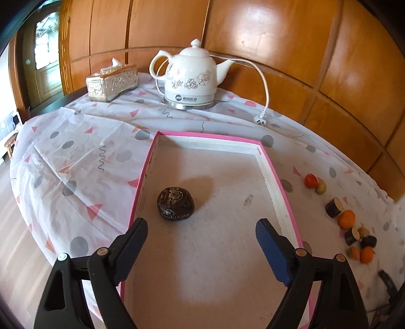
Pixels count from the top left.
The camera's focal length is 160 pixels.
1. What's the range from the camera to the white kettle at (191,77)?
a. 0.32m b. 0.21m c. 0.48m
a. 0.32m
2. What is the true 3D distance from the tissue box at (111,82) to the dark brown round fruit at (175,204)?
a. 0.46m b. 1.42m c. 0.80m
a. 0.46m
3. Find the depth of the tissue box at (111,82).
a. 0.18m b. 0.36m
b. 0.36m
